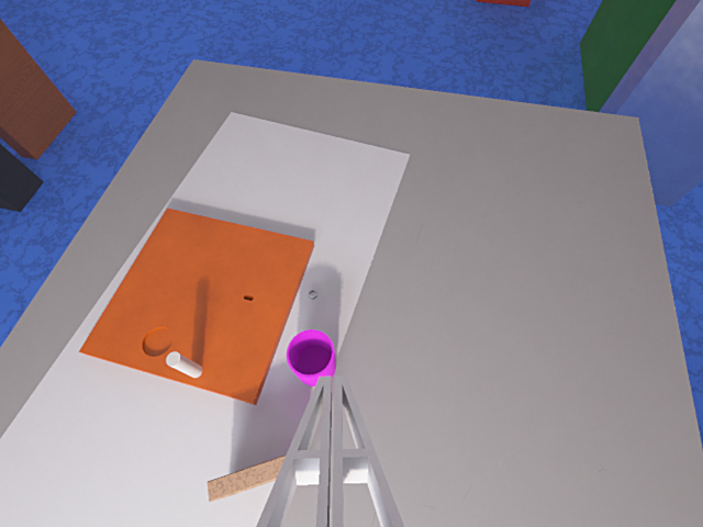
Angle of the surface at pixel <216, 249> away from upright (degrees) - 90°
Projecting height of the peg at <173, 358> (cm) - 5.0cm
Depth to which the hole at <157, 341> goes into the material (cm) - 0.5cm
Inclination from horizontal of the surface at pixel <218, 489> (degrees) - 0°
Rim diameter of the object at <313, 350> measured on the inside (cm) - 3.8cm
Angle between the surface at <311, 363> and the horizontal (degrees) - 0°
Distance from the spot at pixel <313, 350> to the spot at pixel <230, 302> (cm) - 10.2cm
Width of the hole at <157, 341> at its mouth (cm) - 3.0cm
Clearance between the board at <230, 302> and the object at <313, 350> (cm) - 2.3cm
